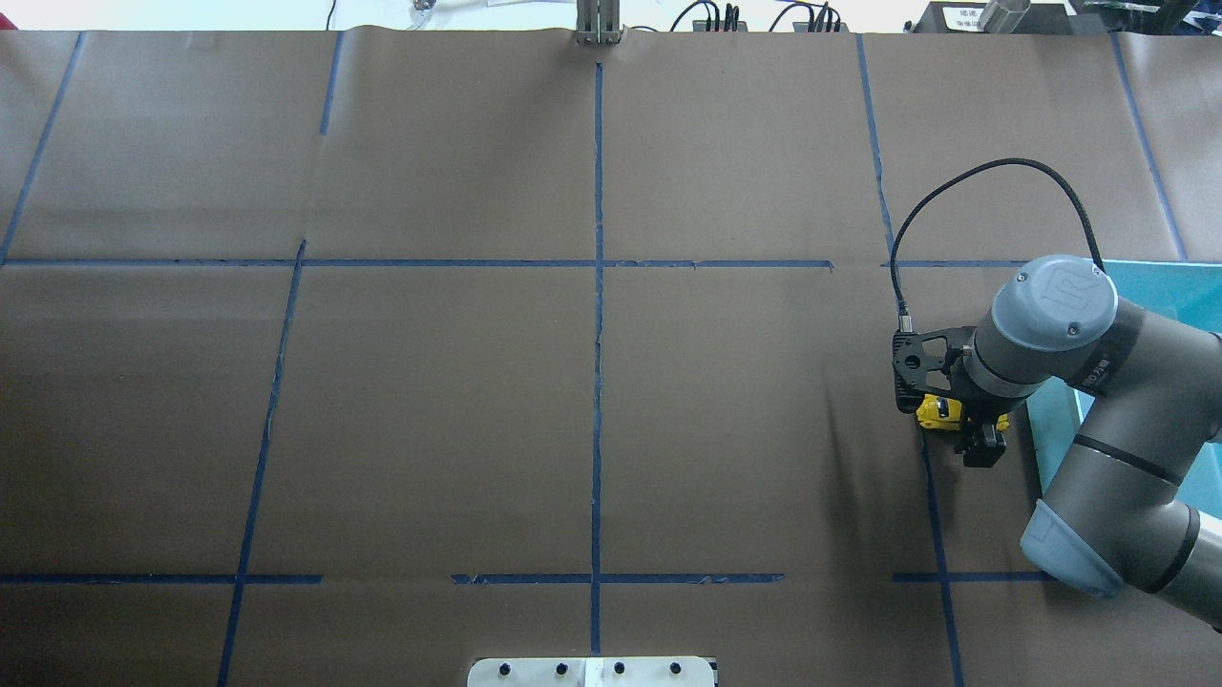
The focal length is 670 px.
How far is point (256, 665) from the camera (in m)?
0.720
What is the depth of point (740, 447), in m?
0.813
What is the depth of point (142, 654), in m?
0.722
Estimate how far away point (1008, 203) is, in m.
0.937
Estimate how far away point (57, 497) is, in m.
0.779
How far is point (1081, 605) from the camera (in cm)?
75.2
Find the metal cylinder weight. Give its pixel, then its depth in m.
(997, 16), 1.080 m
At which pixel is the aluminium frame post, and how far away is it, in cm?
(599, 21), 99.1 cm
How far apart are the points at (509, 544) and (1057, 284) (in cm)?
59.4
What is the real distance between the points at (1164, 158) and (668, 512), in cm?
89.2
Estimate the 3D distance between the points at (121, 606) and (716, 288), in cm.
78.8
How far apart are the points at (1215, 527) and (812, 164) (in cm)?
63.2
